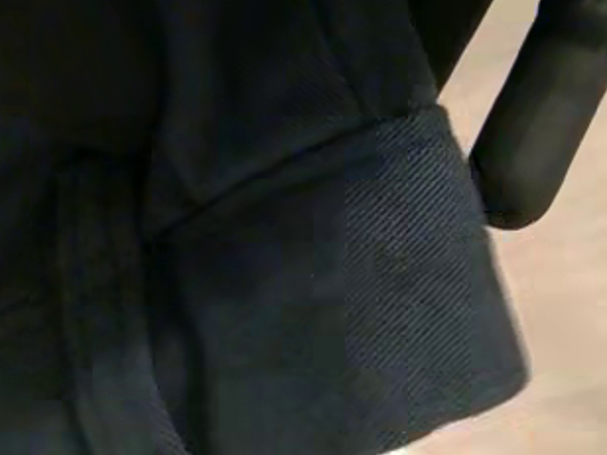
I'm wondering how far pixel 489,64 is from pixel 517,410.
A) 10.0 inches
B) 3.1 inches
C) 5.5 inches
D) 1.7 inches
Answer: A
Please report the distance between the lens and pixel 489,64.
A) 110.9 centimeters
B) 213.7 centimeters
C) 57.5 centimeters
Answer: C
